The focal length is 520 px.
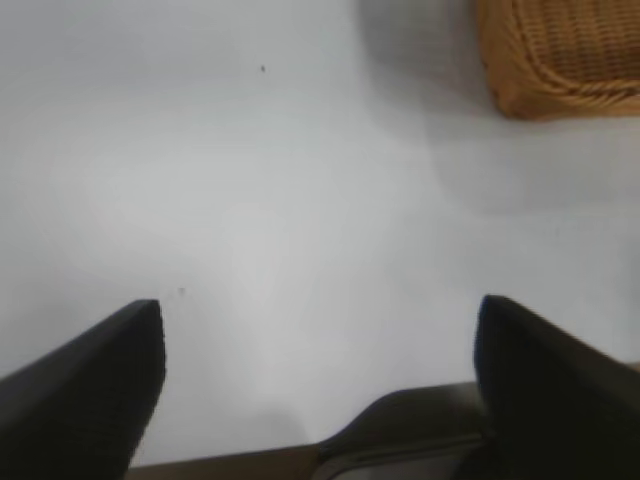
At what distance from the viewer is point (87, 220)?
0.33 meters

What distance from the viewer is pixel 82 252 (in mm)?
330

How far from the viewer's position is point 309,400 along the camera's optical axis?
33.0 cm

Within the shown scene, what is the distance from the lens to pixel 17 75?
1.148ft

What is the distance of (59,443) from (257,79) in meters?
0.32

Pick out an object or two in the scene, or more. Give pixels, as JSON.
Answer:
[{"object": "basket", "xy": [561, 71]}]

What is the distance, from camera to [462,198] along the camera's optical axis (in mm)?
370

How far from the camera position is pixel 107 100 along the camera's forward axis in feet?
1.16

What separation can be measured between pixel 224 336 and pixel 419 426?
0.450ft

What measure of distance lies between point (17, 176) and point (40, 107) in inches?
1.93

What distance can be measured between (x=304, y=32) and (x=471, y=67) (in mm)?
127

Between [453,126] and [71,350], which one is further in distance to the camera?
[453,126]

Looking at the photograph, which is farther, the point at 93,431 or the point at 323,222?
the point at 323,222

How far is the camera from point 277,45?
0.38m

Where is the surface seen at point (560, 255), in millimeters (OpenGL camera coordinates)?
(165, -21, -369)

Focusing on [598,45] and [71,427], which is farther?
[598,45]

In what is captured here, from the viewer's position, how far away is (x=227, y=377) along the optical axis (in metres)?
0.33

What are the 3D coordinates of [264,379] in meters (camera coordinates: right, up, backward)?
(-0.039, -0.097, -0.329)
